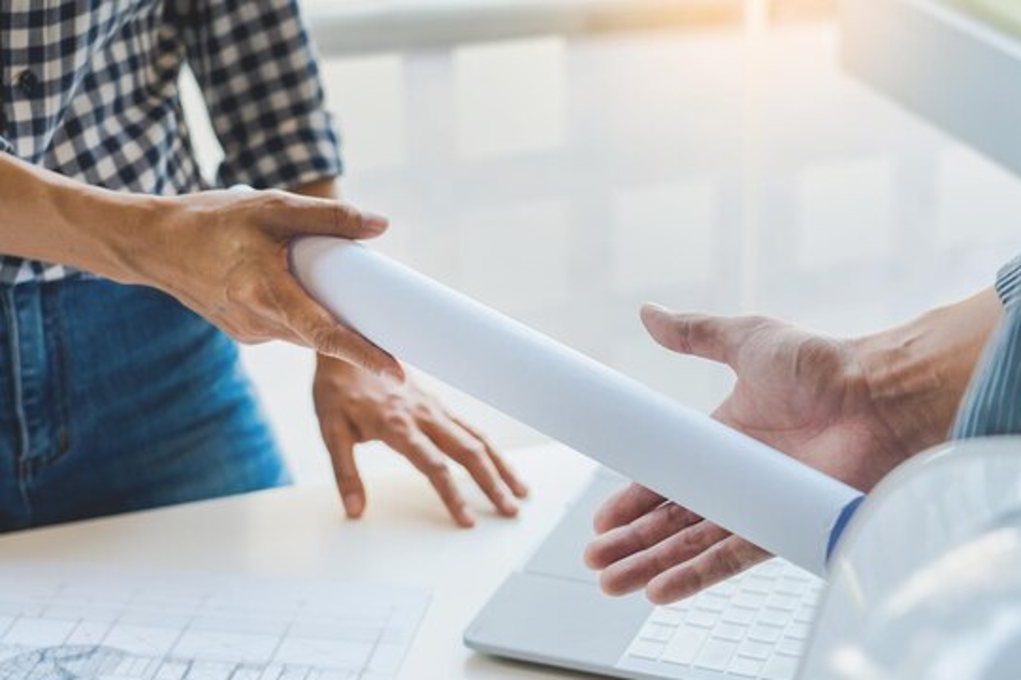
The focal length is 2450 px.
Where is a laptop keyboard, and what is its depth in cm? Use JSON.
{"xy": [735, 626], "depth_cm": 152.7}
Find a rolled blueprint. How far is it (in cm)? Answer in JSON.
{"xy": [579, 402], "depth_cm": 134.7}
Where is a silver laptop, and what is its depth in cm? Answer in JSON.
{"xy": [641, 631], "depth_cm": 152.2}
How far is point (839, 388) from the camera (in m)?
1.51
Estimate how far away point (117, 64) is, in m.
1.78
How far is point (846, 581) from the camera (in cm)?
101.2
